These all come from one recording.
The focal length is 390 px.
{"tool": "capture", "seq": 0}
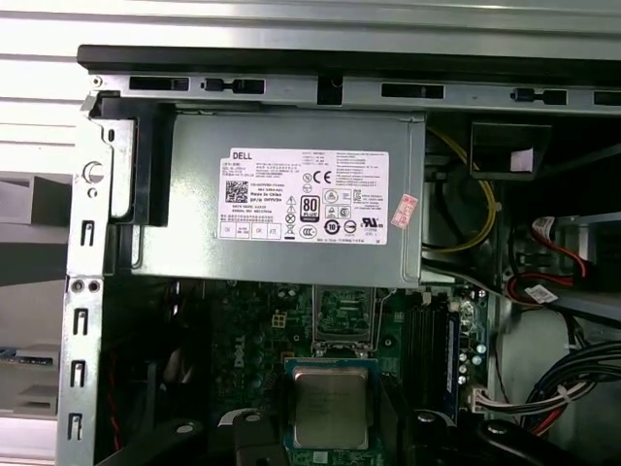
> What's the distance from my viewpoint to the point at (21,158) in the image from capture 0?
34.4 centimeters.
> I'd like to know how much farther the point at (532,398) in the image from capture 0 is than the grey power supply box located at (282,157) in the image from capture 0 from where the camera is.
8.8 centimeters.
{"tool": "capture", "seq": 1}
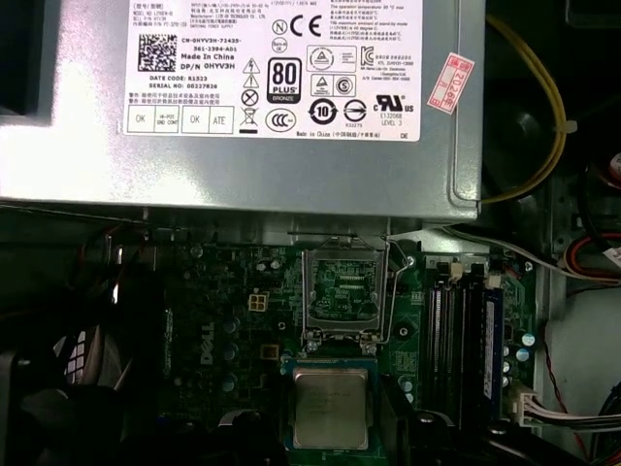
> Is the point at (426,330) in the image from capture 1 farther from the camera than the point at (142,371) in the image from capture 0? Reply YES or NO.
YES.
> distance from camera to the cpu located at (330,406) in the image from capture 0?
15.2 centimeters.
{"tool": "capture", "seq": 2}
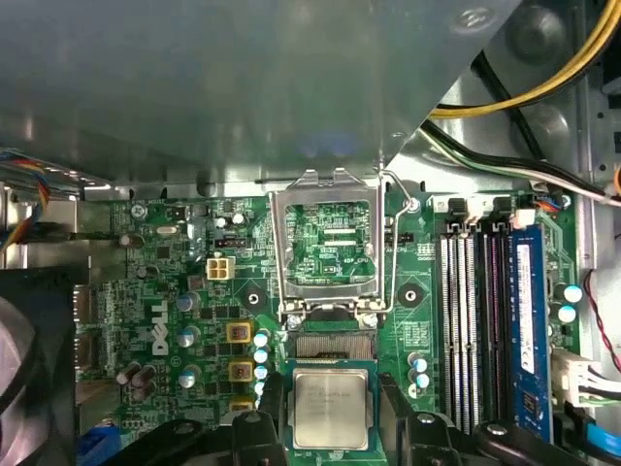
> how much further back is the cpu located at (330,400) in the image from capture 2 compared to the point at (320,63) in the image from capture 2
7.9 centimeters.
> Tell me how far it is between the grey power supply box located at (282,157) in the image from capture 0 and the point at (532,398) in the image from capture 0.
24.2 centimeters.
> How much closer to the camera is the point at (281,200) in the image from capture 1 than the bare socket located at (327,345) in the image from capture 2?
8.0 centimeters.
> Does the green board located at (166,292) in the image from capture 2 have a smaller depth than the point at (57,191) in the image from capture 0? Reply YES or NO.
YES.
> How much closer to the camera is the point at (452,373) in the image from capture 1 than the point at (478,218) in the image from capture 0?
9.3 centimeters.
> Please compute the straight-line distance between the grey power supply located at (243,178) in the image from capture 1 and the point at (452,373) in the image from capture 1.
19.5 centimeters.
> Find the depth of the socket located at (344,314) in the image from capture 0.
31.5 centimeters.
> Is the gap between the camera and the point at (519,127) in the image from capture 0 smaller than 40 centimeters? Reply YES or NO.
YES.
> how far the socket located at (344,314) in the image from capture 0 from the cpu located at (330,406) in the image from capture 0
16.5 centimeters.
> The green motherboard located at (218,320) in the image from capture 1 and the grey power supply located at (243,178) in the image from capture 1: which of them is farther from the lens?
The green motherboard.
